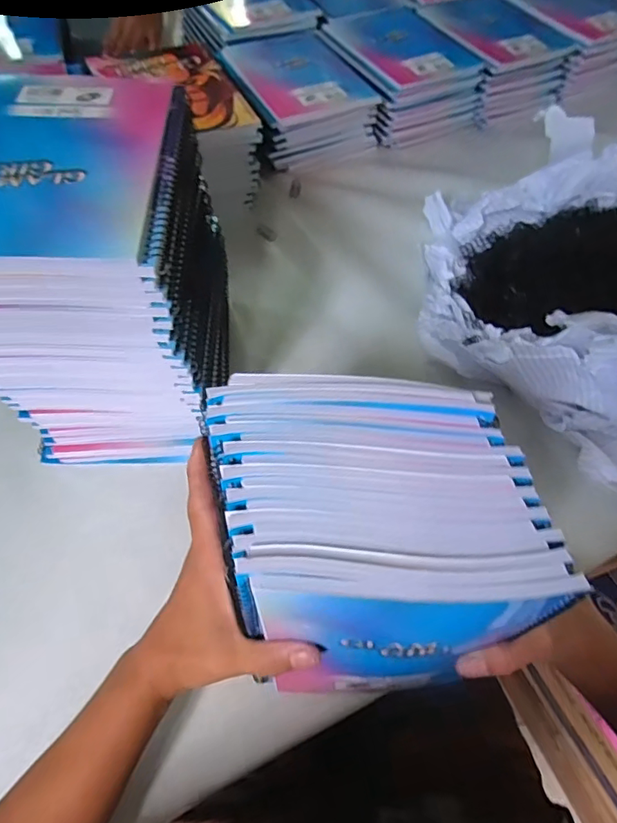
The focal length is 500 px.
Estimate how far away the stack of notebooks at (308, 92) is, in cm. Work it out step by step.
Edges: (273, 36), (335, 160)
Real size ≈ 19.7 cm
Apparent size = √((335 - 273)² + (160 - 36)²) = 139 px
Depth = focal length × real size / apparent size = 500 × 19.7 / 139 = 70.9 cm
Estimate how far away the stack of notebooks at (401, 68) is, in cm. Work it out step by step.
Edges: (375, 11), (442, 135)
Real size ≈ 21.3 cm
Apparent size = √((442 - 375)² + (135 - 11)²) = 141 px
Depth = focal length × real size / apparent size = 500 × 21.3 / 141 = 75.5 cm
